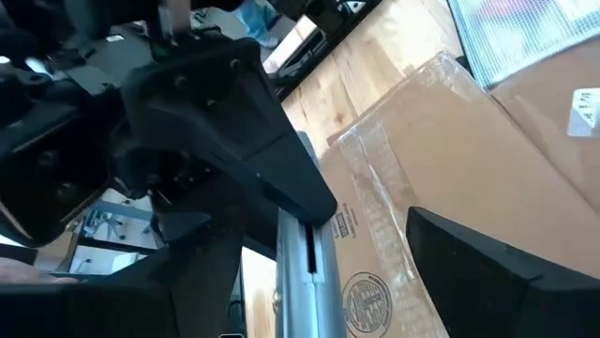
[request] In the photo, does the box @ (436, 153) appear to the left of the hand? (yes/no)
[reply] No.
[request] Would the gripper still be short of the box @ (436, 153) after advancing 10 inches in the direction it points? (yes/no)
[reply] No.
